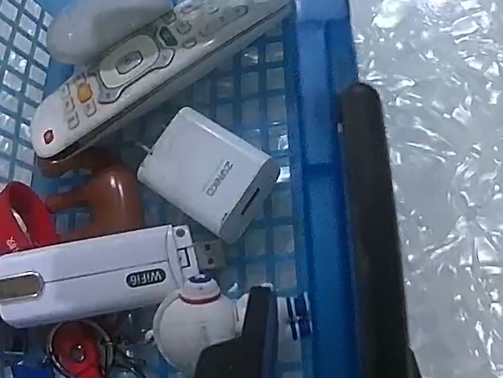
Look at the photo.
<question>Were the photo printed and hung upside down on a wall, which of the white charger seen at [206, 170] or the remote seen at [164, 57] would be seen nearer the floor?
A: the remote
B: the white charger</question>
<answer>A</answer>
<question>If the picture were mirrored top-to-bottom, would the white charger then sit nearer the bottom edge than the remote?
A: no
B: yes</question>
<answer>A</answer>
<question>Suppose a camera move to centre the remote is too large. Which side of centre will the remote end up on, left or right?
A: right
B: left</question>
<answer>A</answer>
